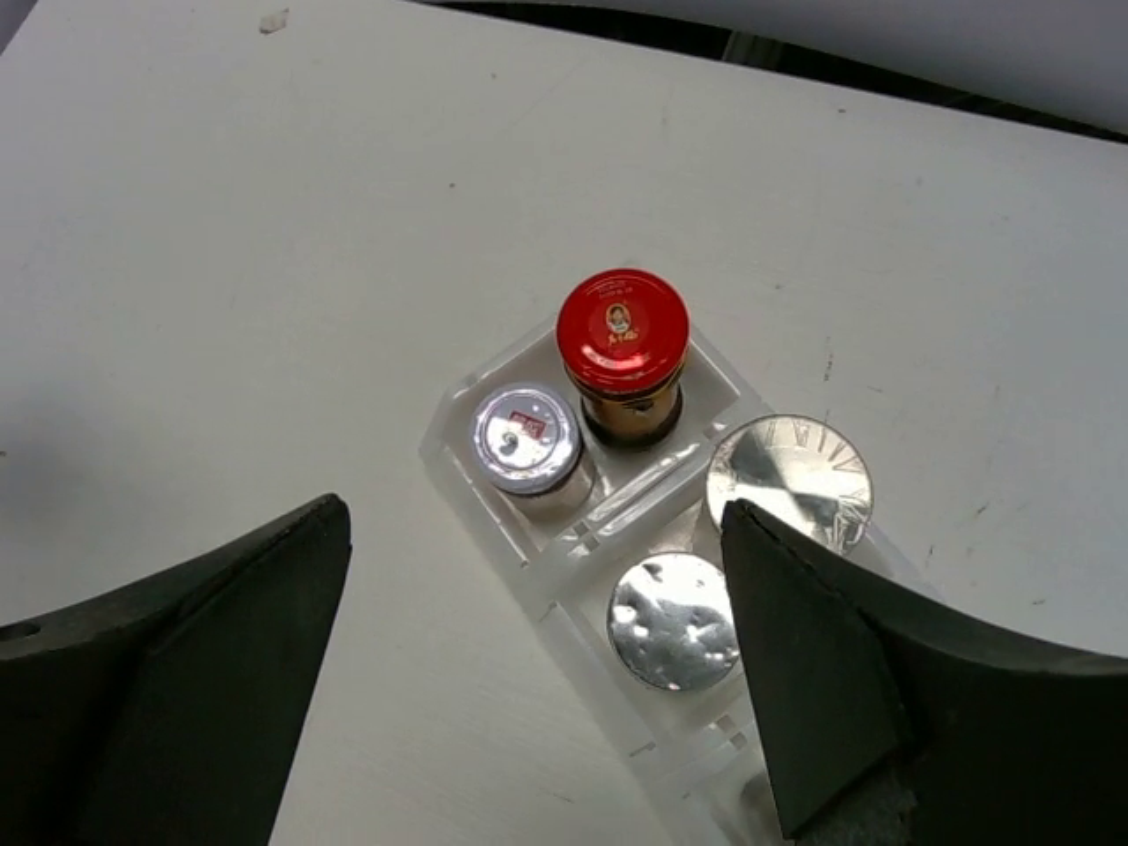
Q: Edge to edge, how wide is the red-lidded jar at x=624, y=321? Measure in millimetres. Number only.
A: 59
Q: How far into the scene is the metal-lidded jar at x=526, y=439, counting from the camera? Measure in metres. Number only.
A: 0.375
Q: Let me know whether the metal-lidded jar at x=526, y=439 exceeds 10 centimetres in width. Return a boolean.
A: False
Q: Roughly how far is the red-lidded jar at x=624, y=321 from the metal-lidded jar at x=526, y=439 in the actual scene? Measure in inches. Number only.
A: 3.3
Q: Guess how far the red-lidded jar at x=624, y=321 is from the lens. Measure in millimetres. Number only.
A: 342
